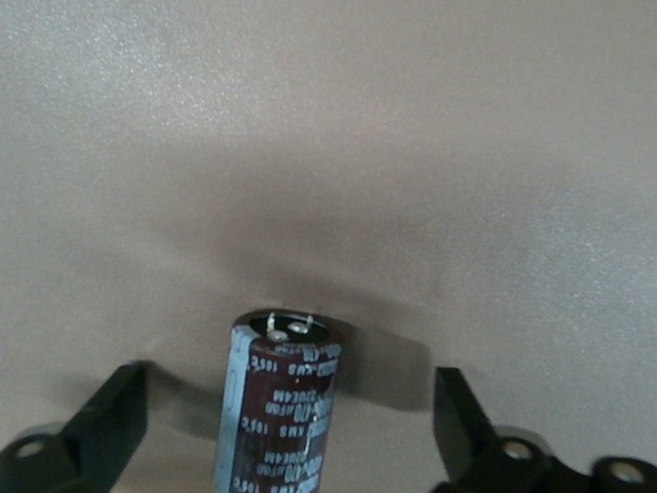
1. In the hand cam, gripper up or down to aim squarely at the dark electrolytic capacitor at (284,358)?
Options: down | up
up
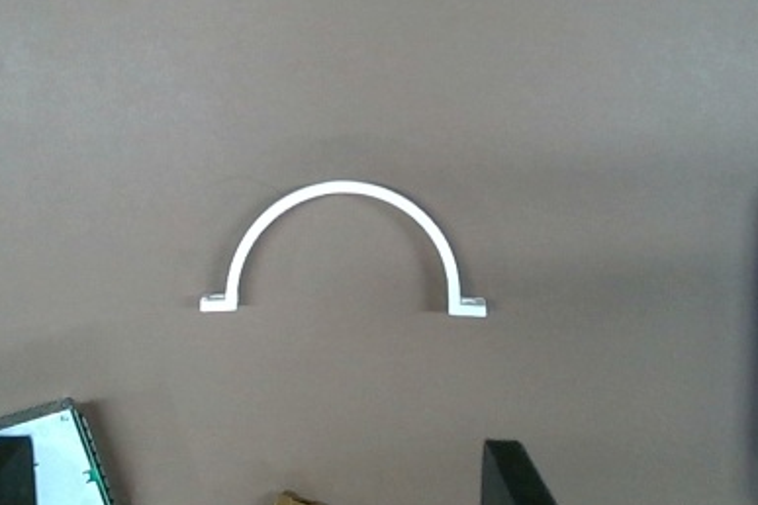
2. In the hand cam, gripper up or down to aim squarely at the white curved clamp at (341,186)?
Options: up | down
up
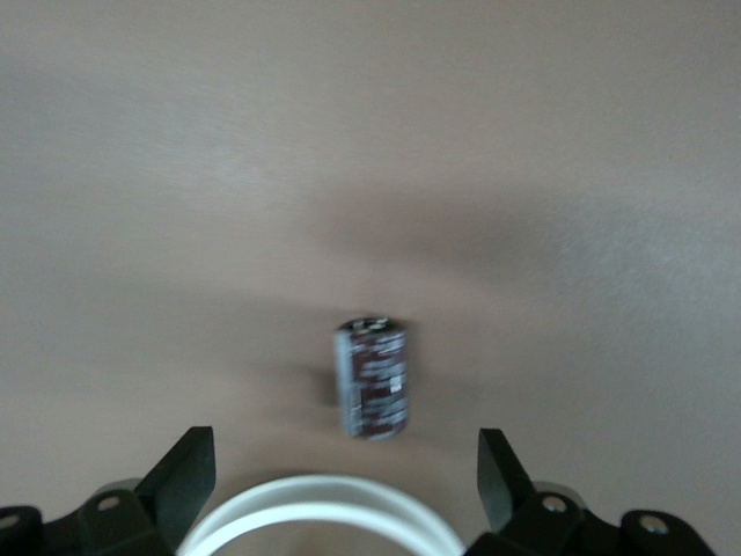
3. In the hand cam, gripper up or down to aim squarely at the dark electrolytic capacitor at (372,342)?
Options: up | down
up
